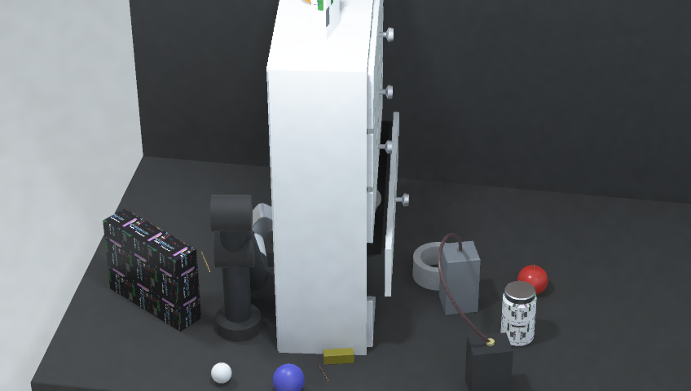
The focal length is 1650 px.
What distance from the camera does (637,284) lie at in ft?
11.380

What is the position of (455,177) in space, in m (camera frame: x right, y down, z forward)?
(0.255, -0.040, 3.823)

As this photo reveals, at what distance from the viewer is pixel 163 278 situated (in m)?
3.304

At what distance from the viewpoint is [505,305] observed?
3.260 metres

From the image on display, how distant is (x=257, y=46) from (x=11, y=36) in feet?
7.123

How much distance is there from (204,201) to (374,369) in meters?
0.696

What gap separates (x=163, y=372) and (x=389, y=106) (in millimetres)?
872

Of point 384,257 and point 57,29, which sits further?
point 57,29

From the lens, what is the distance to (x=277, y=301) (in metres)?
3.220

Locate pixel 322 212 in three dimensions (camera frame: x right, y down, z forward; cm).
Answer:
(-4.3, 3.1, 309.5)

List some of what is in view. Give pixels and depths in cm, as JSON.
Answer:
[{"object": "ball", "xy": [221, 372], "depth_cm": 319.1}, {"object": "block", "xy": [338, 356], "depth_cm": 325.0}]

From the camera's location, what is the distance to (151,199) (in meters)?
3.744

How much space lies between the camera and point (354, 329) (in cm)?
324.8

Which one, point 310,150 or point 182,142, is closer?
point 310,150

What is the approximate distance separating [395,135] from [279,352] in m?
0.534

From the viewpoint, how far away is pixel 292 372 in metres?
3.152

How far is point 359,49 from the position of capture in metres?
2.989

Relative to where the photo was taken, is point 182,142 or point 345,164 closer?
point 345,164
